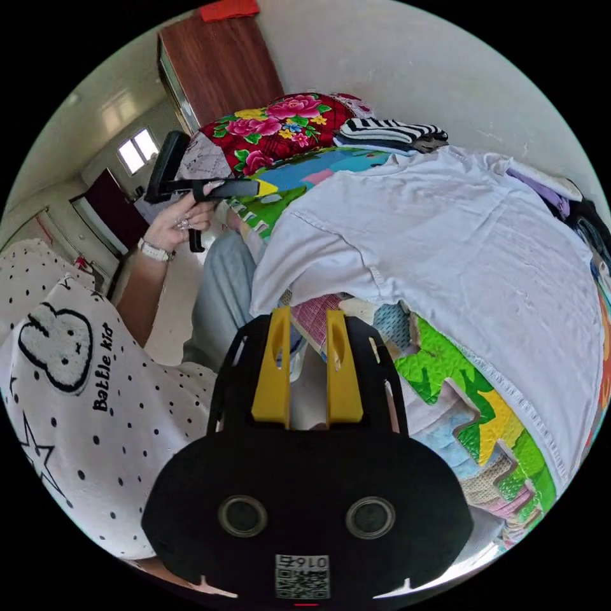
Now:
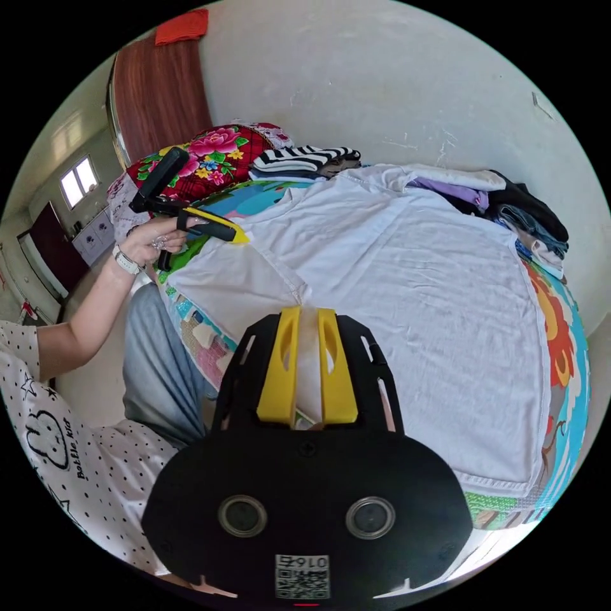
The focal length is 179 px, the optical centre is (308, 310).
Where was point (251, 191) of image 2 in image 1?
[338, 155]
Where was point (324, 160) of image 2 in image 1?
[418, 134]
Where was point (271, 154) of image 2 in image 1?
[358, 123]
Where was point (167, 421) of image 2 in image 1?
hidden
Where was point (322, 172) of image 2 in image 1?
[415, 145]
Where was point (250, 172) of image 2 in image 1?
[335, 138]
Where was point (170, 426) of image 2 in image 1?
hidden
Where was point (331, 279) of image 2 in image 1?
[460, 237]
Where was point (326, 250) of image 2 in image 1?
[447, 212]
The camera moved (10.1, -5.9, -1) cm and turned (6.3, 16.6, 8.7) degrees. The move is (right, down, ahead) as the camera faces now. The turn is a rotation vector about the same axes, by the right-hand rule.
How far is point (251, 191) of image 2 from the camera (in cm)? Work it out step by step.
In image 1: (338, 155)
Lens distortion: too large to triangulate
Depth ≈ 59.8 cm
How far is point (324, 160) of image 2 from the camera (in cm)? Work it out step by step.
In image 1: (418, 134)
Lens distortion: too large to triangulate
Depth ≈ 51.9 cm
